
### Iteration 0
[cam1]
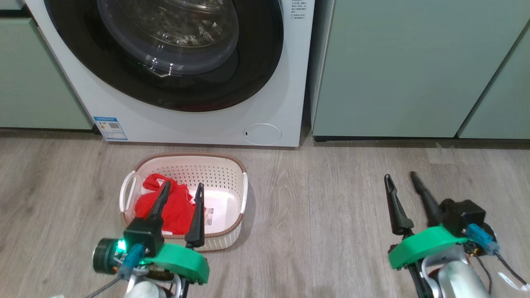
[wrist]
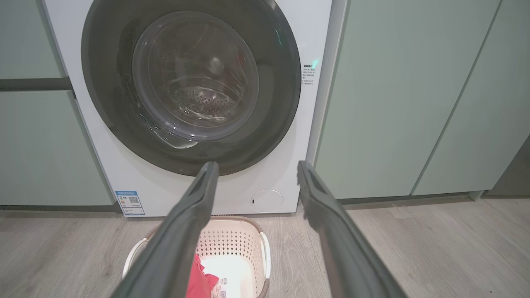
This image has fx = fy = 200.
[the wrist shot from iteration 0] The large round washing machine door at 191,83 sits 51 cm from the camera.
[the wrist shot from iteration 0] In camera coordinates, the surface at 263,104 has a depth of 50 cm.

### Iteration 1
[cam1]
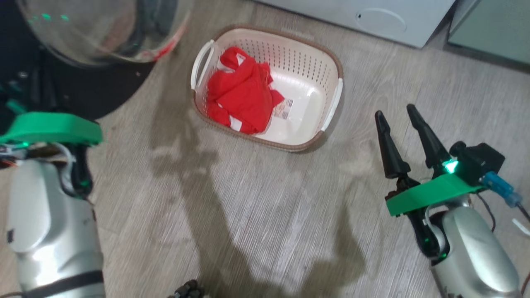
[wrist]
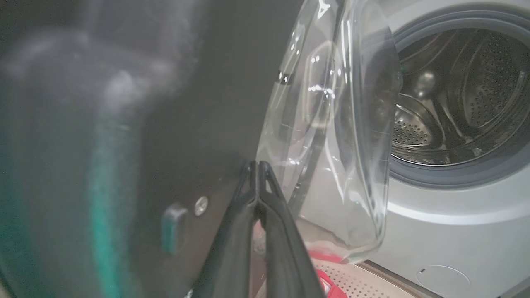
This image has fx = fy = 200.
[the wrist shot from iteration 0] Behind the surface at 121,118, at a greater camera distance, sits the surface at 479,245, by 18 cm.
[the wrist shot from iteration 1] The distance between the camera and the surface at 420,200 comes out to 45 cm.
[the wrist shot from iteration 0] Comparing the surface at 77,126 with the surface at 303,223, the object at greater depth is the surface at 303,223.
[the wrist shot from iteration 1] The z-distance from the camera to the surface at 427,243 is 46 cm.
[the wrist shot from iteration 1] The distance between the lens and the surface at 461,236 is 41 cm.
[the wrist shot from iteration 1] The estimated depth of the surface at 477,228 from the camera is 39 cm.
